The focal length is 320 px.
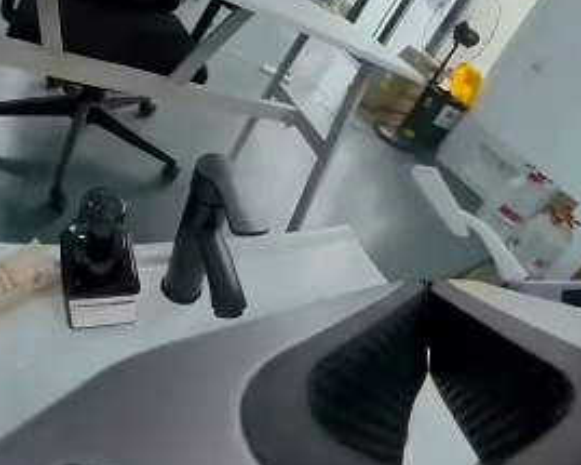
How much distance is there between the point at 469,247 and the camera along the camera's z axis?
6.008 feet

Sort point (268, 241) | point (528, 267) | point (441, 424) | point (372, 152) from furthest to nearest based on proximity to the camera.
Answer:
point (372, 152) > point (528, 267) > point (268, 241) > point (441, 424)

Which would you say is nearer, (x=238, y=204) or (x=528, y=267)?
(x=238, y=204)

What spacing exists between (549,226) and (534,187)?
286 mm

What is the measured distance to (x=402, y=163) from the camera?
7.423ft

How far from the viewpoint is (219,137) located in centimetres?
146.6

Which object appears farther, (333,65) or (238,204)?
(333,65)

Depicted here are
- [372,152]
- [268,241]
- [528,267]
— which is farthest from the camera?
[372,152]

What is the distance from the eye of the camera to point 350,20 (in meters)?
3.785

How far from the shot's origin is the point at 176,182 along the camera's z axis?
116.6cm

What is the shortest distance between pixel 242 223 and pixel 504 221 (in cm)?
202.9

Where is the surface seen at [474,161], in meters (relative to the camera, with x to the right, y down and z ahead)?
(1.495, -0.534, 2.374)

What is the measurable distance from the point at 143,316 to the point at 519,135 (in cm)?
273.7

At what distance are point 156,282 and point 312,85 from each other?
2438 mm

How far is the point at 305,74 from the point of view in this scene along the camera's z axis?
2.635 meters

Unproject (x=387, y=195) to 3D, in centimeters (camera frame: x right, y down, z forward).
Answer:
(56.3, -20.3, 189.7)

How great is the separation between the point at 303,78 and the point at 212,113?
1.230 m

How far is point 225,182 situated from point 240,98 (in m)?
0.649

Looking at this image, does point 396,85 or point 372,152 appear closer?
point 372,152

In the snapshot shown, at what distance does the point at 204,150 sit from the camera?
135.4cm

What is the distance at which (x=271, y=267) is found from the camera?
48.0 cm

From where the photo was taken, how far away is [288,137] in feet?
5.735

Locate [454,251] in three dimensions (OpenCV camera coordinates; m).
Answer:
(0.911, 0.155, 1.756)
